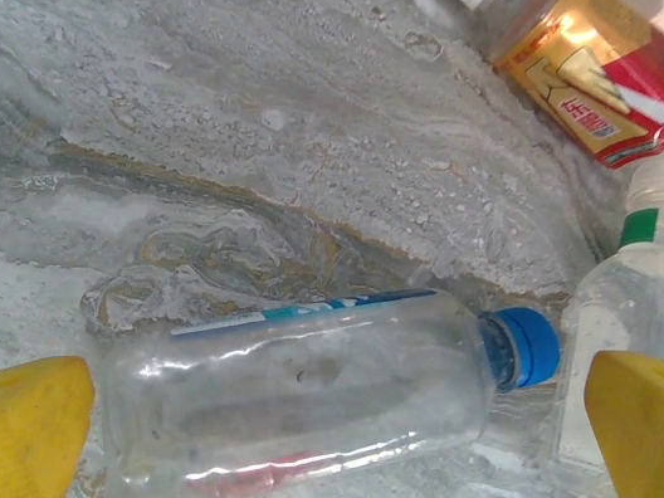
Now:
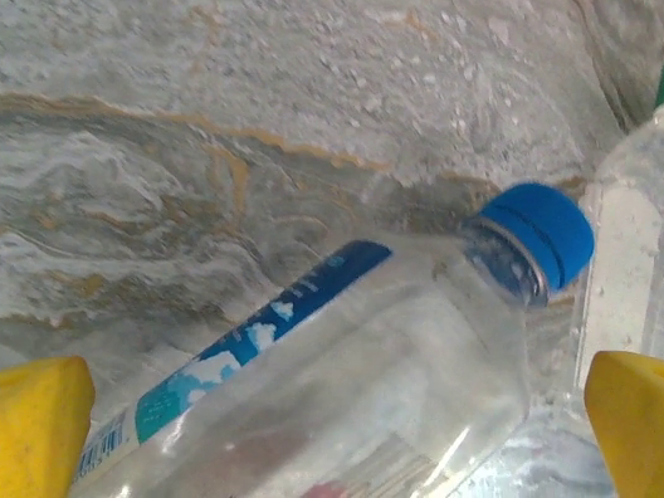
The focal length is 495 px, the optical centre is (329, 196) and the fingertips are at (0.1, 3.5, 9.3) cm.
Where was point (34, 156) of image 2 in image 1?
[209, 219]
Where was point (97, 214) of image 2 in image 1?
[239, 262]
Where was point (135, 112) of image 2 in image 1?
[272, 201]
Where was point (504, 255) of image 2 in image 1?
[499, 340]
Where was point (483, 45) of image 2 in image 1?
[498, 191]
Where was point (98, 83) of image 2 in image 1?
[254, 180]
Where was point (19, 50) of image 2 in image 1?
[213, 154]
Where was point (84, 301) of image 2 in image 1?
[222, 317]
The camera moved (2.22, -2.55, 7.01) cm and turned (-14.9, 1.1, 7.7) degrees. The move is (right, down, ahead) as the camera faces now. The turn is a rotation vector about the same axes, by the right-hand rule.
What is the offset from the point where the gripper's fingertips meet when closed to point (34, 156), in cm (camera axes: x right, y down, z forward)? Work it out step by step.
Same point in image 1: (209, 219)
Lens distortion: small
Corrected for the turn = (209, 219) rotated by (14.9, -1.1, -7.7) degrees = (192, 106)
Shift in x = 192 − 34 = 158 px
Pixels from centre = 192 − 329 = -137 px
Depth = (focal length × move right − pixels from centre × move ahead) ÷ shift = (495 × 2.22 − (-137) × 7.01) ÷ 158 = (1098.9 − (-960.37)) ÷ 158 = 2059.27 ÷ 158 = 13.0 cm
Right of the camera = (x − centre x) × depth ÷ focal length = (34 − 329) × 13.0 ÷ 495 = -7.7 cm
Down from the camera = (y − centre y) × depth ÷ focal length = (156 − 196) × 13.0 ÷ 495 = -1.1 cm
From the fingertips = (right, down, depth) − fingertips = (-7.7, -1.1, 13.0) − (0.1, 3.5, 9.3) = (-7.8, -4.6, 3.7) cm
Between the fingers? no
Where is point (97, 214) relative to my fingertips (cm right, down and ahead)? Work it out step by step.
Same point in image 1: (239, 262)
Lens distortion: small
Corrected for the turn = (239, 262) rotated by (14.9, -1.1, -7.7) degrees = (230, 145)
Shift in x = 230 − 97 = 133 px
Pixels from centre = 230 − 329 = -99 px
Depth = (focal length × move right − pixels from centre × move ahead) ÷ shift = (495 × 2.22 − (-99) × 7.01) ÷ 133 = (1098.9 − (-693.99)) ÷ 133 = 1792.89 ÷ 133 = 13.5 cm
Right of the camera = (x − centre x) × depth ÷ focal length = (97 − 329) × 13.5 ÷ 495 = -6.3 cm
Down from the camera = (y − centre y) × depth ÷ focal length = (214 − 196) × 13.5 ÷ 495 = 0.5 cm
From the fingertips = (right, down, depth) − fingertips = (-6.3, 0.5, 13.5) − (0.1, 3.5, 9.3) = (-6.4, -3.0, 4.2) cm
Between the fingers? no
